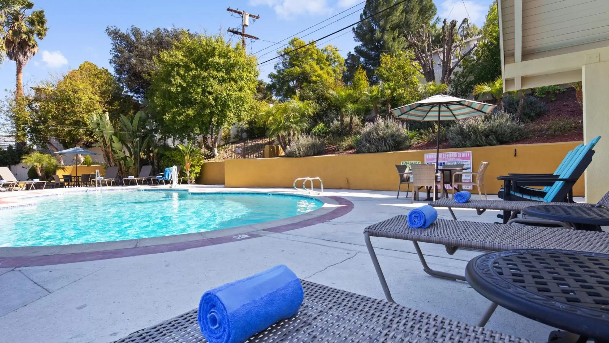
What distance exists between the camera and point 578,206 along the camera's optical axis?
2.28 meters

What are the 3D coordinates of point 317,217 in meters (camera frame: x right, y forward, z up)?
(0.22, 5.05, -0.73)

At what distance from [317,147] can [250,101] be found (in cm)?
611

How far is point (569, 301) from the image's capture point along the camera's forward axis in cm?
75

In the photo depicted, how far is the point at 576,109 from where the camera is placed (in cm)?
988

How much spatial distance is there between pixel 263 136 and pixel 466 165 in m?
14.2

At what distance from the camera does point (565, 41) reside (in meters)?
5.00

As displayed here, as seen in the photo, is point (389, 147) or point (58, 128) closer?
point (389, 147)

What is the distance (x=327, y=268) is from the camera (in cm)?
255

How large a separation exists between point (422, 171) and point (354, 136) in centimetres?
666

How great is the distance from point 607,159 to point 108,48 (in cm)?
2482

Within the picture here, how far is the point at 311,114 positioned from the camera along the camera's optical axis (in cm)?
1452

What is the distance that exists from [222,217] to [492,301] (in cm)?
655

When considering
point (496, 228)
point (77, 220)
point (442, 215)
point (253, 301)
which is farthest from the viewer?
point (77, 220)

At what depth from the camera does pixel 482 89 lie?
10859 mm

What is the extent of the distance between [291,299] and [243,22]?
2903 cm

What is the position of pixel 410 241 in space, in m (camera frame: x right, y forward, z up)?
(1.18, 3.51, -0.78)

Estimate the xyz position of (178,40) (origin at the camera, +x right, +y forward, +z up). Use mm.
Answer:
(-8295, 20656, 8589)

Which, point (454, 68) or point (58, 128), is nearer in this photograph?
point (454, 68)

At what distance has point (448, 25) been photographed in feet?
49.2

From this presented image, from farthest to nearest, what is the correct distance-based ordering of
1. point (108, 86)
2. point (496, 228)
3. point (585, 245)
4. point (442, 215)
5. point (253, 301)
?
point (108, 86)
point (442, 215)
point (496, 228)
point (585, 245)
point (253, 301)

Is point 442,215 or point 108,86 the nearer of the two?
point 442,215

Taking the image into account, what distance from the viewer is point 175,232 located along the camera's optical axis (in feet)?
17.9
